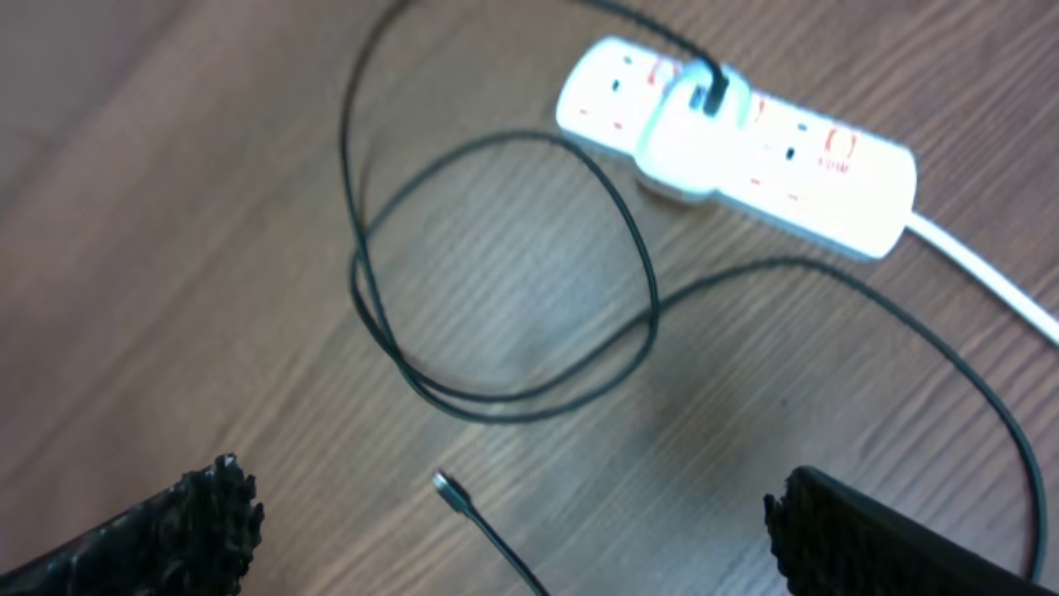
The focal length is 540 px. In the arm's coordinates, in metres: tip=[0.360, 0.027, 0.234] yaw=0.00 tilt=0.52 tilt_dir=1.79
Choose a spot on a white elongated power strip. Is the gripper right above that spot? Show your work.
White elongated power strip: at (766, 156)
Where the gripper would land: (573, 382)
Offset right in the picture: about 0.109 m
Offset up in the picture: about 0.129 m
Picture right, in the arm's axes = (cos(yaw), sin(yaw)) = (cos(0.00), sin(0.00)) = (1.000, 0.000)
Picture up, in the arm's axes = (-sin(yaw), cos(yaw)) = (0.000, 1.000)
Move = offset right * picture right + offset up * picture up = 0.109 * (1.000, 0.000) + 0.129 * (0.000, 1.000) = (0.109, 0.129) m
Goal = tip + move = (0.360, 0.027) + (0.109, 0.129) = (0.469, 0.156) m
Length of the move = sqrt(0.109^2 + 0.129^2) = 0.169 m
Lined up (within 0.02 m)? 0.169 >= 0.02, so no
